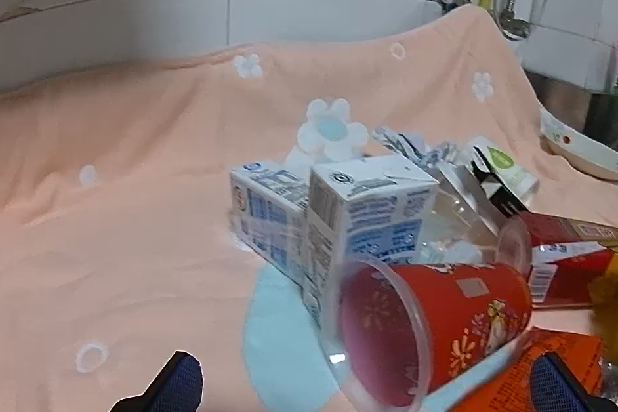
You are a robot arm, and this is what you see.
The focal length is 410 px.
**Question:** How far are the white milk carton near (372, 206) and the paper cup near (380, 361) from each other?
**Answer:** 3.4 inches.

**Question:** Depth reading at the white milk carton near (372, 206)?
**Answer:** 8.4 inches.

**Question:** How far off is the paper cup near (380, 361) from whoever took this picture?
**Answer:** 8.8 inches.

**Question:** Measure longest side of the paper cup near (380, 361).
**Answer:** 4.2 inches.

